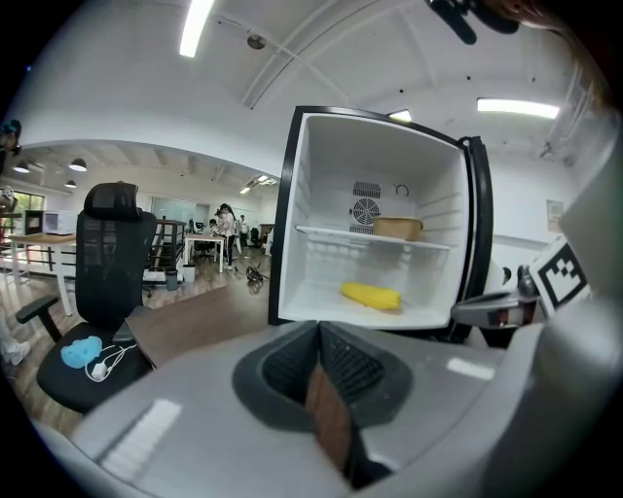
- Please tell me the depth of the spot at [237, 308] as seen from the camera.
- 35cm
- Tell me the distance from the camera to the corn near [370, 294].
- 32cm
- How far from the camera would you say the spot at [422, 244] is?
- 28cm
